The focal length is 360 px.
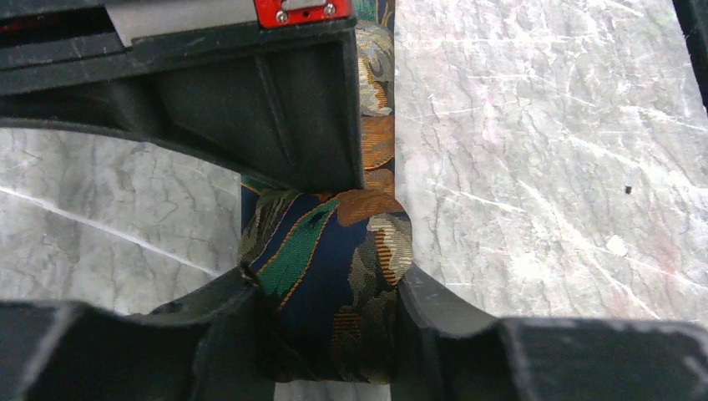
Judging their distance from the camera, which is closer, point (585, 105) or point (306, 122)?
point (306, 122)

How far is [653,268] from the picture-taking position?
0.173 meters

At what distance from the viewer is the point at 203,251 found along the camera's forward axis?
15.2cm

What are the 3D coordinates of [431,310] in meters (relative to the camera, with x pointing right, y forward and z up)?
(0.016, 0.076, -0.023)

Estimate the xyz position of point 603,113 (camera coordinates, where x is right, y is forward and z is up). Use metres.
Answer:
(0.135, 0.193, 0.048)

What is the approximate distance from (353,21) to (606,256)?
167 mm

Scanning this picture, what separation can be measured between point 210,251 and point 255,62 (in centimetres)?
9.2

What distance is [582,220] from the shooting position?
175 mm

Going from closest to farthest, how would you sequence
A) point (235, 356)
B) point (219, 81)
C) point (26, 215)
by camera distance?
point (235, 356) < point (219, 81) < point (26, 215)

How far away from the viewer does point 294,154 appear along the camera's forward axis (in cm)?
11.4

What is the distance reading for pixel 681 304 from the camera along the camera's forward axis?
169 millimetres

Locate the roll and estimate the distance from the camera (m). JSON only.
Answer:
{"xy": [330, 276], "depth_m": 0.105}

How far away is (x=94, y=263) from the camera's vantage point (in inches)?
5.76

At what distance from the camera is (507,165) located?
0.178m

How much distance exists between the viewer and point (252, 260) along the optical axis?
10.9 centimetres

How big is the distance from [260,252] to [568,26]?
21.4 centimetres

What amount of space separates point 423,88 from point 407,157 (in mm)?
40

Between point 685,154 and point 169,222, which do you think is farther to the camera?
point 685,154
